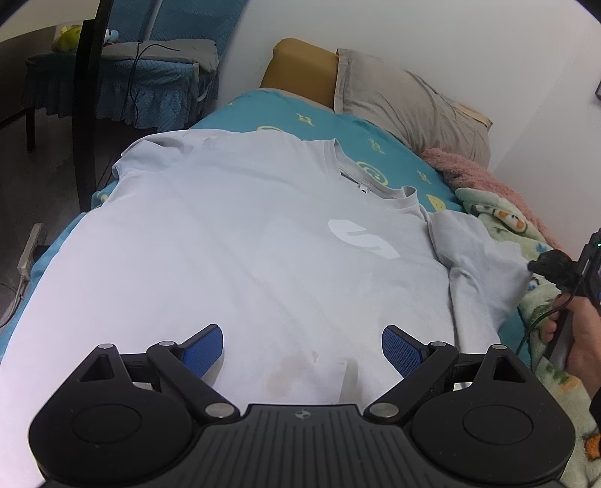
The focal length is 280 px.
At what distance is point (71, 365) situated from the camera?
128 millimetres

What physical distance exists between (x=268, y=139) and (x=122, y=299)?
0.333m

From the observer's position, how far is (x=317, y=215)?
333mm

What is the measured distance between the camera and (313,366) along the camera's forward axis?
0.635ft

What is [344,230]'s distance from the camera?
0.334 meters

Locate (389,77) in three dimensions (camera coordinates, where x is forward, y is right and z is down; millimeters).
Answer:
(753, 288, -615)

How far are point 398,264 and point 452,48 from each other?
106.0 cm

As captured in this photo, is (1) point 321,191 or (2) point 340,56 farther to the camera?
(2) point 340,56

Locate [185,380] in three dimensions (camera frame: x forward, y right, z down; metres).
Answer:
(0.071, -0.034, 0.035)

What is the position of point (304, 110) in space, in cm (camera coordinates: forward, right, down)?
(67.0, 0.4, -40.3)

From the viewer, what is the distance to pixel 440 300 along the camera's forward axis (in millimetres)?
312

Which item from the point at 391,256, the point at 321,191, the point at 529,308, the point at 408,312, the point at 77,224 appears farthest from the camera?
the point at 529,308

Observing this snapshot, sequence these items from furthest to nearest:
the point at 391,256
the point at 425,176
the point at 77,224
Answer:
the point at 425,176
the point at 391,256
the point at 77,224

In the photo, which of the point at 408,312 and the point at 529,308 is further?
the point at 529,308

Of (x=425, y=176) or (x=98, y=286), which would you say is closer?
(x=98, y=286)

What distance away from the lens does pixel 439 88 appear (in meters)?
0.879

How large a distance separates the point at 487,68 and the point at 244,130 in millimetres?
1090

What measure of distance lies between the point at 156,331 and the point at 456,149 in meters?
1.051

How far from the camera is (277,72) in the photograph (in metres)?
0.805

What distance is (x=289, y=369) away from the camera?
7.41 inches

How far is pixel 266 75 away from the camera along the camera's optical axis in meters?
0.830

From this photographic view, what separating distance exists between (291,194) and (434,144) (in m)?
0.759

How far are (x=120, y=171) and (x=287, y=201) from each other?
20.8 cm
